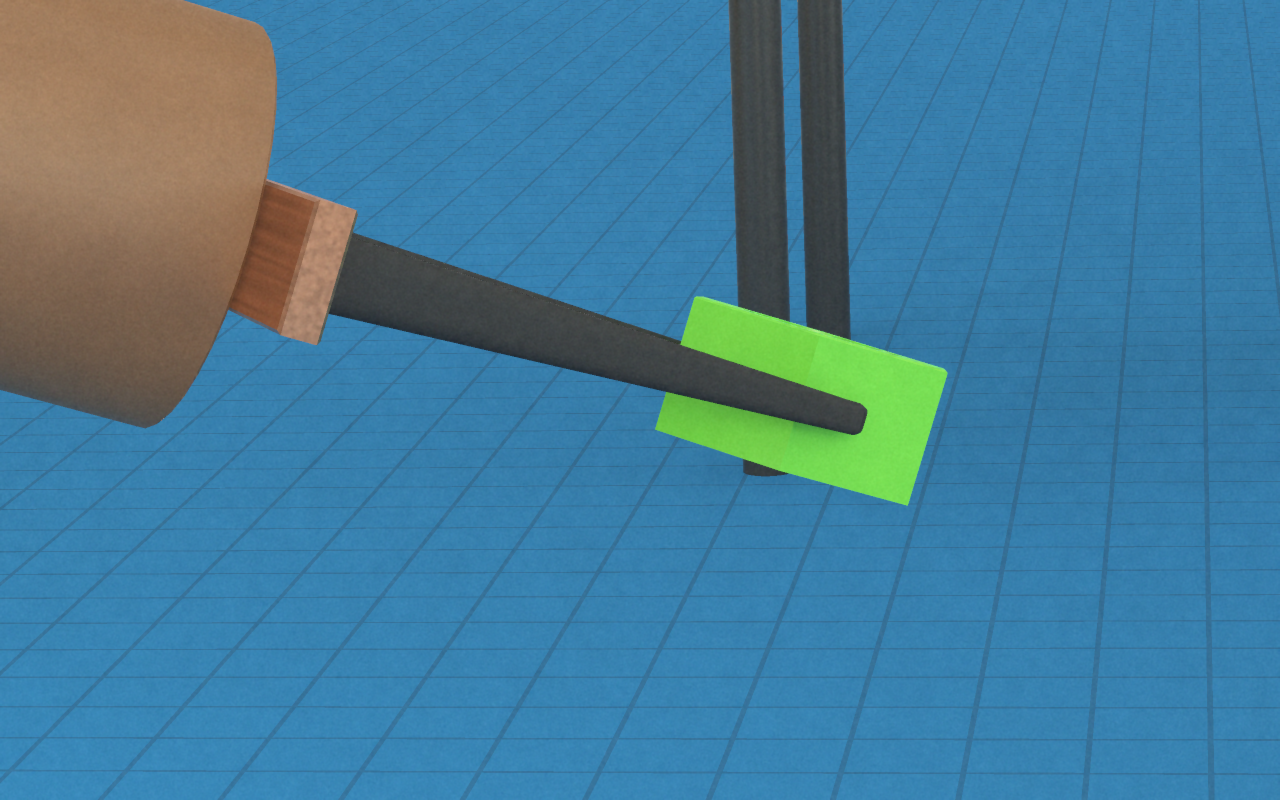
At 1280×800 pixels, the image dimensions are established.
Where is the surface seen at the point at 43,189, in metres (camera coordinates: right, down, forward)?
(-0.078, -0.028, 0.537)

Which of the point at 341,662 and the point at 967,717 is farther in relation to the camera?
the point at 341,662

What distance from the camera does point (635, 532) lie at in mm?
2096

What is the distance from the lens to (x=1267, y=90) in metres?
3.788

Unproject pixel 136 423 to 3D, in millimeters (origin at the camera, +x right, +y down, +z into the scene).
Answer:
(-70, 3, 569)

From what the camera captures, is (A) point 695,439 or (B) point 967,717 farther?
(B) point 967,717

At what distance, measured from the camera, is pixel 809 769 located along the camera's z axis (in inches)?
65.54

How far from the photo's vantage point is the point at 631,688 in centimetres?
179.8

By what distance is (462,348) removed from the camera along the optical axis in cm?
262.9

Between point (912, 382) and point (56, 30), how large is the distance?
0.445 feet

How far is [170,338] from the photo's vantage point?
0.550m

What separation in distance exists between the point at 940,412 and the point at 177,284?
1.840 meters

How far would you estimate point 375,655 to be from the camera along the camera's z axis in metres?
1.870

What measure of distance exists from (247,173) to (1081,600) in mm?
1406

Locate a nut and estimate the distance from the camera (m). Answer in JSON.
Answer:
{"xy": [824, 368], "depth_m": 0.589}

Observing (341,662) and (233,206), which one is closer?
(233,206)

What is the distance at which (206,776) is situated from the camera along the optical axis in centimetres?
168.6

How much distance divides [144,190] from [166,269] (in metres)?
0.011
